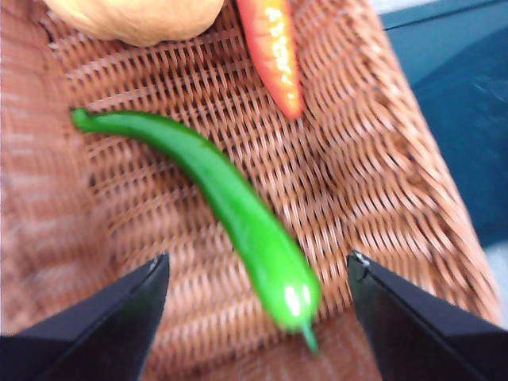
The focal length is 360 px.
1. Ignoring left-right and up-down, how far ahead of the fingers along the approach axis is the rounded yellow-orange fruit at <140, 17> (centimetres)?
8.7
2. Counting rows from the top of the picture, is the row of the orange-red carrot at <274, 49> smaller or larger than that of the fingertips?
smaller
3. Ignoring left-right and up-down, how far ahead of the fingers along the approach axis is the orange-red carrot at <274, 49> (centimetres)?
9.7
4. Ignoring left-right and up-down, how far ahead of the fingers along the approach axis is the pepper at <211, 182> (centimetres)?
6.1
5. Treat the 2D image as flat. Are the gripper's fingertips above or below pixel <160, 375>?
above
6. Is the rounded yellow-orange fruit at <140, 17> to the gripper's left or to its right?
left
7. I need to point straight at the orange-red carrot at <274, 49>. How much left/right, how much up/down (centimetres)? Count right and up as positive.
[+0.8, +7.5]
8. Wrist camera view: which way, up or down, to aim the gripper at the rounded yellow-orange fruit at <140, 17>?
up
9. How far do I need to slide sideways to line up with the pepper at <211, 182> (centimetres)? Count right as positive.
-2.5
